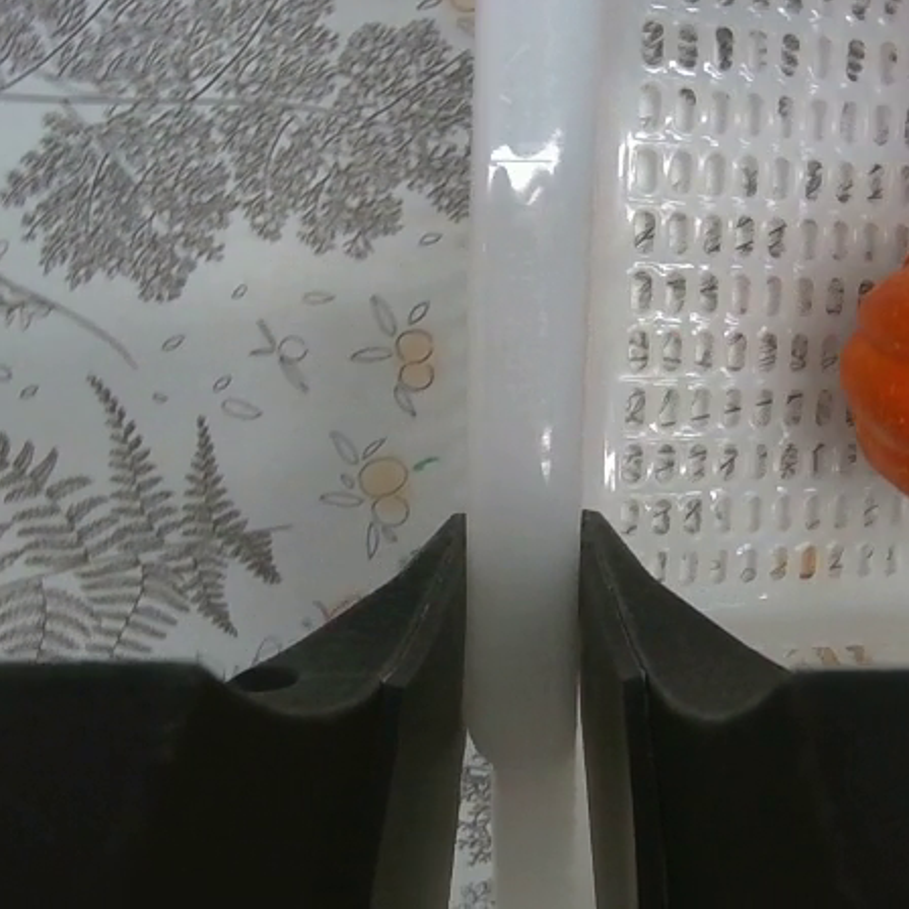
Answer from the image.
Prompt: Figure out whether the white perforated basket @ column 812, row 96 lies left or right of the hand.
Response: right

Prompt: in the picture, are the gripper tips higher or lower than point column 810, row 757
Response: higher

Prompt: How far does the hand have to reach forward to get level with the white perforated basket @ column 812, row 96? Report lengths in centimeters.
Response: 12.0

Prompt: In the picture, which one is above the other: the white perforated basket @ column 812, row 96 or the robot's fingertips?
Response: the white perforated basket @ column 812, row 96

